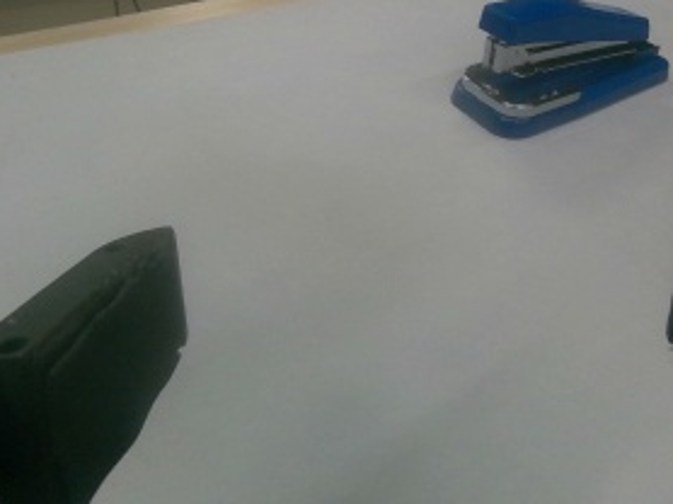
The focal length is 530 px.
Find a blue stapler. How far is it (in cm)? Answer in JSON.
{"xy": [570, 54], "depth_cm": 28.7}
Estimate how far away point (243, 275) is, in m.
0.205
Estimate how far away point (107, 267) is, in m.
0.074
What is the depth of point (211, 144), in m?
0.271
